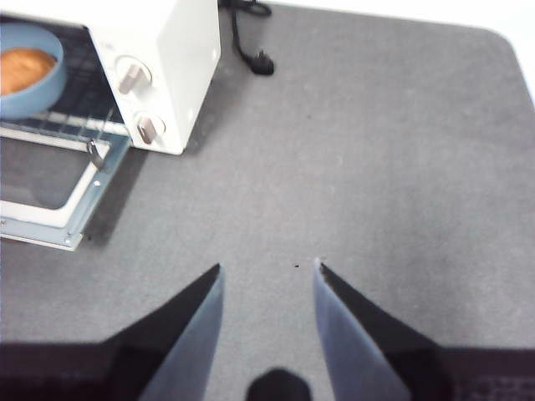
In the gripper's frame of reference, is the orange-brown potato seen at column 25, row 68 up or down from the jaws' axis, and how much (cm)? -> You'd move 5.7 cm up.
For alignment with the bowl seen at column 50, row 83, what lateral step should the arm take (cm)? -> My estimate is 23.6 cm to the left.
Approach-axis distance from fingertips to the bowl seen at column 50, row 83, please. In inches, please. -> The bowl seen at column 50, row 83 is 12.0 in ahead.
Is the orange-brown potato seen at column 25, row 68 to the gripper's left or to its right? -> The answer is left.
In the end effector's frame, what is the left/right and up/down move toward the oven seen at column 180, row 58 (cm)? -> Move the gripper 10.1 cm to the left and 6.6 cm up.
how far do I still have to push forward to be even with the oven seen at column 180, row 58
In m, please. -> About 0.323 m.
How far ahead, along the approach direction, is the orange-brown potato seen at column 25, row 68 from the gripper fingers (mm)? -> Around 309 mm forward.
